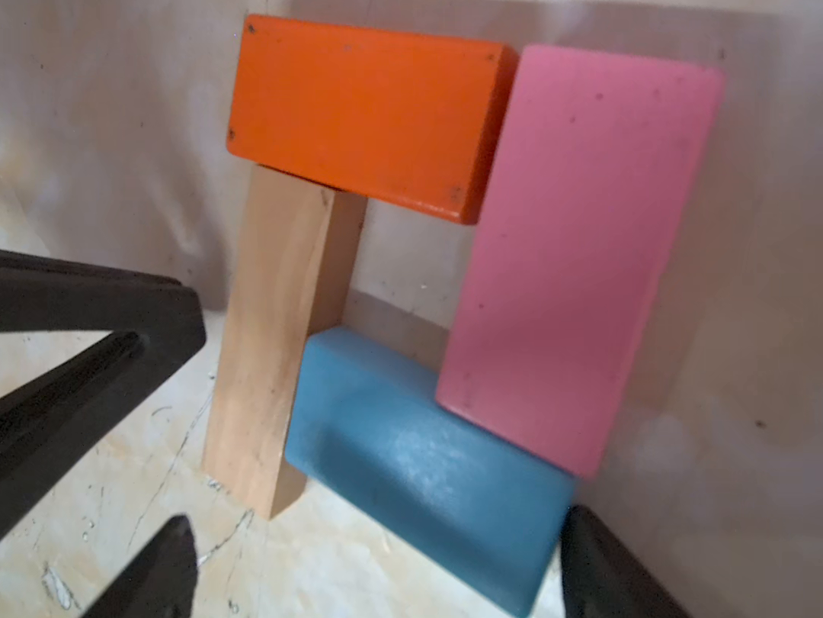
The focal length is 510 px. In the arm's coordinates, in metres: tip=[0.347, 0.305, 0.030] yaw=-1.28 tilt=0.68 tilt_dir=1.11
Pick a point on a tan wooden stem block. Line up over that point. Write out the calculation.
Tan wooden stem block: pixel (275, 349)
Going straight down, the gripper lands at: (391, 531)
Error right in the image ~ -0.031 m
Error up in the image ~ 0.030 m
Image right, in the arm's axes = (cos(yaw), sin(yaw)) = (cos(-1.28), sin(-1.28)) = (0.287, -0.958)
Image up, in the arm's axes = (-sin(yaw), cos(yaw)) = (0.958, 0.287)
Move = error right * image right + error up * image up = -0.031 * (0.287, -0.958) + 0.030 * (0.958, 0.287) = (0.020, 0.038) m
New position = tip + move = (0.347, 0.305) + (0.020, 0.038) = (0.367, 0.343) m
Length of the move = sqrt(0.020**2 + 0.038**2) = 0.043 m
Lined up already (within 0.02 m)? 0.043 >= 0.02, so no
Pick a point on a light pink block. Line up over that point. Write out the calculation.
Light pink block: pixel (582, 254)
Going straight down, the gripper lands at: (391, 531)
Error right in the image ~ 0.035 m
Error up in the image ~ 0.052 m
Image right, in the arm's axes = (cos(yaw), sin(yaw)) = (cos(-1.28), sin(-1.28)) = (0.287, -0.958)
Image up, in the arm's axes = (-sin(yaw), cos(yaw)) = (0.958, 0.287)
Move = error right * image right + error up * image up = 0.035 * (0.287, -0.958) + 0.052 * (0.958, 0.287) = (0.060, -0.019) m
New position = tip + move = (0.347, 0.305) + (0.060, -0.019) = (0.407, 0.286) m
Length of the move = sqrt(0.060**2 + (-0.019)**2) = 0.063 m
Lined up already (within 0.02 m)? 0.063 >= 0.02, so no
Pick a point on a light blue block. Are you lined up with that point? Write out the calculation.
Light blue block: pixel (415, 484)
Going straight down, the gripper lands at: (391, 531)
Error right in the image ~ 0.005 m
Error up in the image ~ 0.010 m
Image right, in the arm's axes = (cos(yaw), sin(yaw)) = (cos(-1.28), sin(-1.28)) = (0.287, -0.958)
Image up, in the arm's axes = (-sin(yaw), cos(yaw)) = (0.958, 0.287)
Move = error right * image right + error up * image up = 0.005 * (0.287, -0.958) + 0.010 * (0.958, 0.287) = (0.011, -0.002) m
New position = tip + move = (0.347, 0.305) + (0.011, -0.002) = (0.358, 0.303) m
Length of the move = sqrt(0.011**2 + (-0.002)**2) = 0.011 m
Lined up (within 0.02 m)? 0.011 < 0.02, so yes
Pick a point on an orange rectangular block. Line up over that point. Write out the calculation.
Orange rectangular block: pixel (364, 115)
Going straight down, the gripper lands at: (391, 531)
Error right in the image ~ -0.003 m
Error up in the image ~ 0.076 m
Image right, in the arm's axes = (cos(yaw), sin(yaw)) = (cos(-1.28), sin(-1.28)) = (0.287, -0.958)
Image up, in the arm's axes = (-sin(yaw), cos(yaw)) = (0.958, 0.287)
Move = error right * image right + error up * image up = -0.003 * (0.287, -0.958) + 0.076 * (0.958, 0.287) = (0.072, 0.025) m
New position = tip + move = (0.347, 0.305) + (0.072, 0.025) = (0.419, 0.330) m
Length of the move = sqrt(0.072**2 + 0.025**2) = 0.076 m
Lined up already (within 0.02 m)? 0.076 >= 0.02, so no
